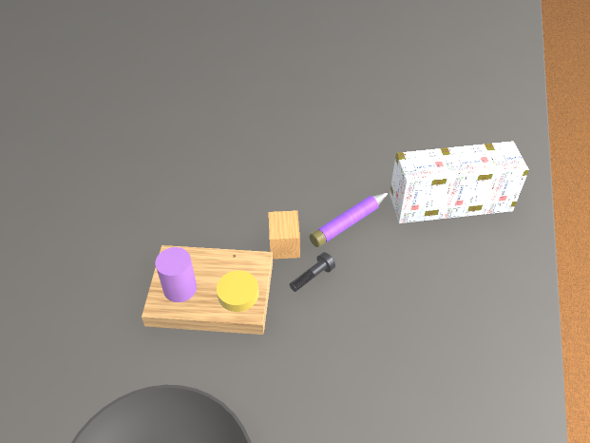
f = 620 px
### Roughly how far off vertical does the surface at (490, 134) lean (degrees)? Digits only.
90

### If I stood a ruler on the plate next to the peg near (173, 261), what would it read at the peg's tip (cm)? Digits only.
5.0

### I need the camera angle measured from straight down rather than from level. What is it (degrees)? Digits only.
40

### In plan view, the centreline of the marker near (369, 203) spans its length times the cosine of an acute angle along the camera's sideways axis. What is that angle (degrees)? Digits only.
39

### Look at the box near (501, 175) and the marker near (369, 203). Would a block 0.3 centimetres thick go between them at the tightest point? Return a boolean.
true

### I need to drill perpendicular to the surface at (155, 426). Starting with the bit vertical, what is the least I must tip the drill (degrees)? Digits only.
33

